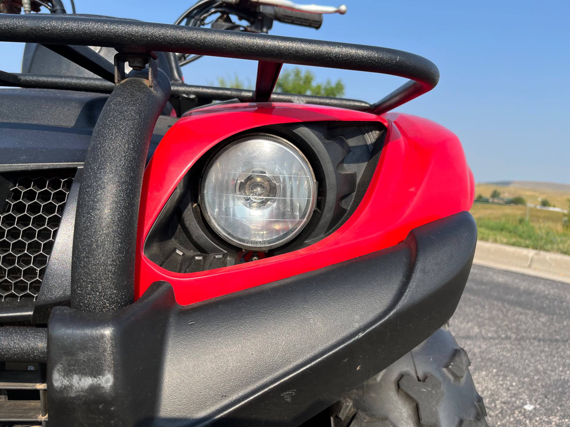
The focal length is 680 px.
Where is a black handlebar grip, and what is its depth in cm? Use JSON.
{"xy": [299, 17], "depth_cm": 114.0}
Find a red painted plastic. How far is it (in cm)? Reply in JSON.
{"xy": [374, 224], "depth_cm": 68.3}
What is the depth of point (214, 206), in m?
0.67
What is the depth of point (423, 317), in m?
0.64
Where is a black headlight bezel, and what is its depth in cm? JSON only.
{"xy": [332, 205], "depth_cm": 69.1}
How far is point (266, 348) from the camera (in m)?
0.60
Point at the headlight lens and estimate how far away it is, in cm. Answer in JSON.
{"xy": [258, 192], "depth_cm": 67.4}
